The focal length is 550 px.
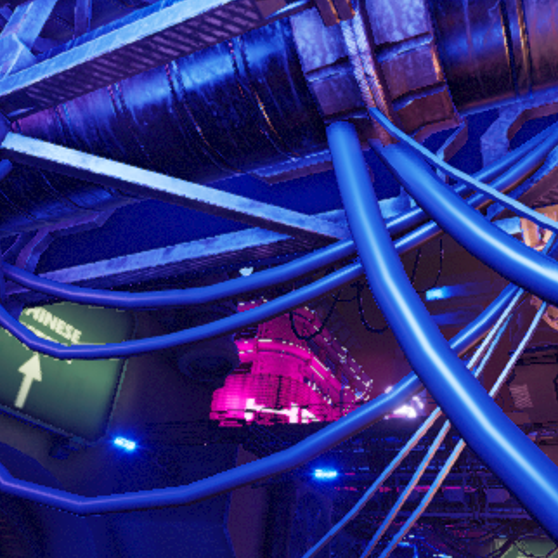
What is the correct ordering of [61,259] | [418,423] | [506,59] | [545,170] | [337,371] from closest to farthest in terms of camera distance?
1. [506,59]
2. [545,170]
3. [61,259]
4. [418,423]
5. [337,371]

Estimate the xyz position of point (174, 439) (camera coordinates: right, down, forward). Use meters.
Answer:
(-4.57, 7.07, 24.41)

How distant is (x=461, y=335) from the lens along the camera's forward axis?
3.24 meters

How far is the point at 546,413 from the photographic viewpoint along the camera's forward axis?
1213cm

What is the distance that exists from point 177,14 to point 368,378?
72.2 meters

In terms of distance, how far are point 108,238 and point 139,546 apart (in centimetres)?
1731

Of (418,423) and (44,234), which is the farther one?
(418,423)

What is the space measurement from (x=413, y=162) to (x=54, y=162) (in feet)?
7.64

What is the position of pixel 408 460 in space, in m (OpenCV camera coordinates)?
(7.90, 11.06, 33.33)

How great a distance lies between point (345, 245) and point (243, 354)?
53.2 meters

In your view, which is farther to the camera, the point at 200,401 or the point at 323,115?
the point at 200,401

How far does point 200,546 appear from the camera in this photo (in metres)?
19.0

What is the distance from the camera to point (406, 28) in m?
3.03

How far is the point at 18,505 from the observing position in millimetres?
20151

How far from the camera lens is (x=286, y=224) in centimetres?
401

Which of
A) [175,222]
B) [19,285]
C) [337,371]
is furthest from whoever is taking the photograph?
[337,371]

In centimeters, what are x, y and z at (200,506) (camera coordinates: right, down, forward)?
(-270, 789, 1911)

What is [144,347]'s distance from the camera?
4008 mm

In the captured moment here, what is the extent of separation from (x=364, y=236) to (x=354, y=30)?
112 cm

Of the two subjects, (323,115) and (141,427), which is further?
(141,427)

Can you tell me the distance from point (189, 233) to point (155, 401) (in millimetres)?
19287

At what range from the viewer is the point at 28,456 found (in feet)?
58.8

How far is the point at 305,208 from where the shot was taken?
17.0 feet
